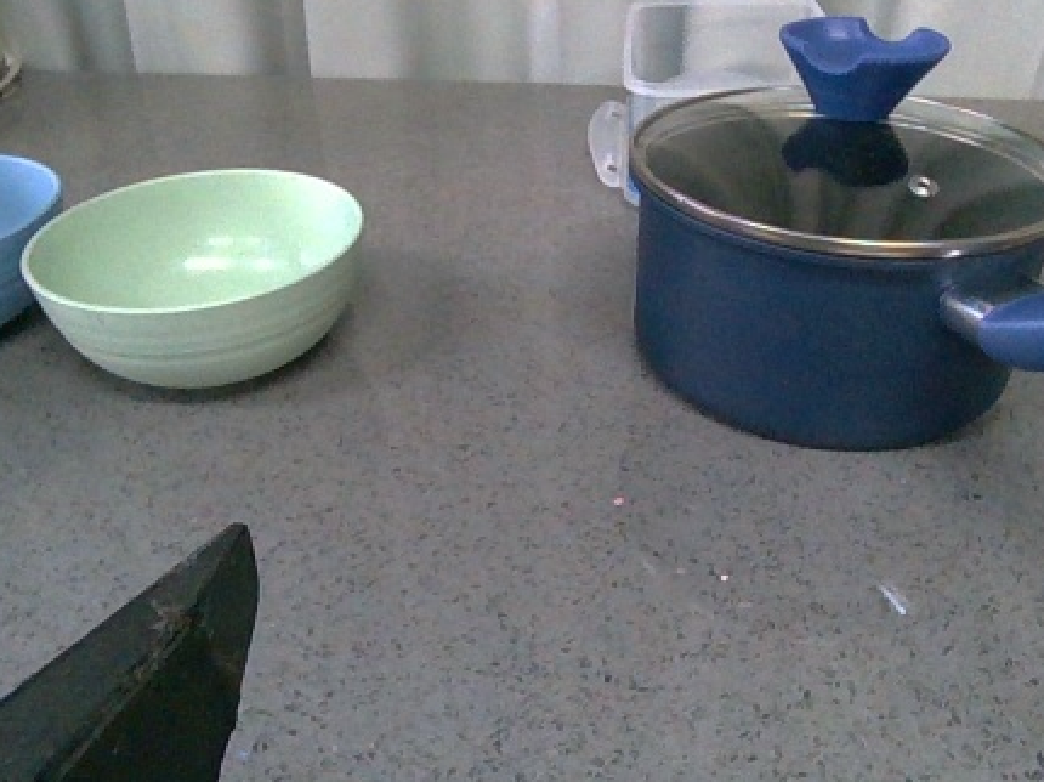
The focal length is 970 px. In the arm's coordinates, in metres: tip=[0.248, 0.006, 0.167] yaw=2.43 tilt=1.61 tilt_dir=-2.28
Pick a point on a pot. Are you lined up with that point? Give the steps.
Pot: pixel (892, 312)
Going straight down, the gripper lands: below the picture
Gap right in the picture ≈ 0.101 m
Gap up in the picture ≈ 0.212 m
Picture right, in the arm's axes = (cos(yaw), sin(yaw)) = (cos(2.43), sin(2.43)) = (-0.757, 0.653)
Picture up, in the arm's axes = (-sin(yaw), cos(yaw)) = (-0.653, -0.757)
Move = gap right · picture right + gap up · picture up = 0.101 · (-0.757, 0.653) + 0.212 · (-0.653, -0.757) = (-0.215, -0.095) m
Target = tip + move = (0.248, 0.006) + (-0.215, -0.095) = (0.033, -0.089) m
Distance to move = √((-0.215)² + (-0.095)²) = 0.235 m
Lined up (within 0.02 m)? 0.235 ≥ 0.02, so no
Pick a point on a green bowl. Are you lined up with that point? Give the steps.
Green bowl: pixel (193, 280)
Going straight down, the gripper lands: below the picture
Gap right in the picture ≈ -0.184 m
Gap up in the picture ≈ 0.335 m
Picture right, in the arm's axes = (cos(yaw), sin(yaw)) = (cos(2.43), sin(2.43)) = (-0.757, 0.653)
Picture up, in the arm's axes = (-sin(yaw), cos(yaw)) = (-0.653, -0.757)
Move = gap right · picture right + gap up · picture up = -0.184 · (-0.757, 0.653) + 0.335 · (-0.653, -0.757) = (-0.079, -0.374) m
Target = tip + move = (0.248, 0.006) + (-0.079, -0.374) = (0.169, -0.368) m
Distance to move = √((-0.079)² + (-0.374)²) = 0.382 m
Lined up (within 0.02 m)? 0.382 ≥ 0.02, so no
